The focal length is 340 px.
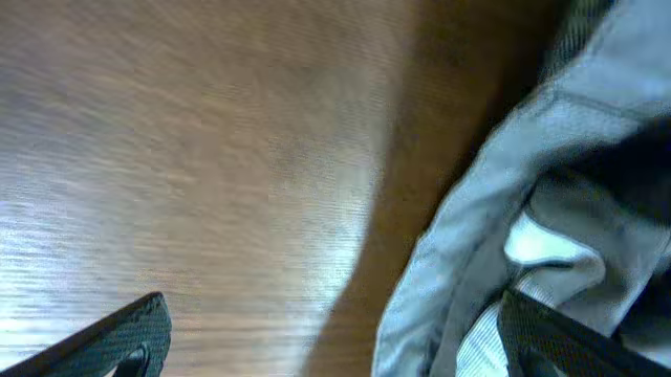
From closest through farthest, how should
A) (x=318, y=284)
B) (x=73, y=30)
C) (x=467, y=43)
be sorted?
(x=73, y=30) → (x=467, y=43) → (x=318, y=284)

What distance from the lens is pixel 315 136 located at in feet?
0.44

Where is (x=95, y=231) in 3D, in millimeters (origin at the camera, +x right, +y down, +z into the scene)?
(-93, 17, 130)

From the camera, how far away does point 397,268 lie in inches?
6.67

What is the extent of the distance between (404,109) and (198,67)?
7.9 centimetres

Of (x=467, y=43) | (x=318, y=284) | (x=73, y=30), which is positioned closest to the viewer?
(x=73, y=30)

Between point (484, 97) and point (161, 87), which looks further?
point (484, 97)

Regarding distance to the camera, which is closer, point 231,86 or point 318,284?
point 231,86

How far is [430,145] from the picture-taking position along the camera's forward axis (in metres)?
0.15

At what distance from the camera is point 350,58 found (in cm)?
12.7

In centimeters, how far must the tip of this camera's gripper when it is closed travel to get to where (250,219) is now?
6.2

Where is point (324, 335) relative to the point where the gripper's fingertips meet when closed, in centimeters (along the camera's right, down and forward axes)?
(-0.5, 4.2, 8.0)

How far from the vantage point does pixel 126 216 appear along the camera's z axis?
0.13 m

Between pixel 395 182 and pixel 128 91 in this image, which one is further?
pixel 395 182

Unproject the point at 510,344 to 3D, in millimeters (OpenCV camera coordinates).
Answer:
(46, 41, 90)

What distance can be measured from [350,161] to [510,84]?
3.01 inches

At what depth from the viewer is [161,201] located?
13.1 centimetres

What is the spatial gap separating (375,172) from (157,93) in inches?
3.47

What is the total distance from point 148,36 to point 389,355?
0.18m

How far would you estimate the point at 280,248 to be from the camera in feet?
0.49

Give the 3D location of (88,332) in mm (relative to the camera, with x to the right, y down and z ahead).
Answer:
(-51, 30, 70)

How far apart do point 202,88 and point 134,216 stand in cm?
5.7

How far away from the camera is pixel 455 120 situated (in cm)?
14.6

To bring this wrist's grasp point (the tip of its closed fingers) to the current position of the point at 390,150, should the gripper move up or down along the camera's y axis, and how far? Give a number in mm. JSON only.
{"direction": "up", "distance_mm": 50}

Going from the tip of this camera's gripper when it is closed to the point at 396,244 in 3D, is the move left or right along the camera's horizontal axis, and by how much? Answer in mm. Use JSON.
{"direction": "right", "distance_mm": 30}

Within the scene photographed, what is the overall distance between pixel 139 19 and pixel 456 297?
0.590 ft

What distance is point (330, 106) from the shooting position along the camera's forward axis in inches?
5.20
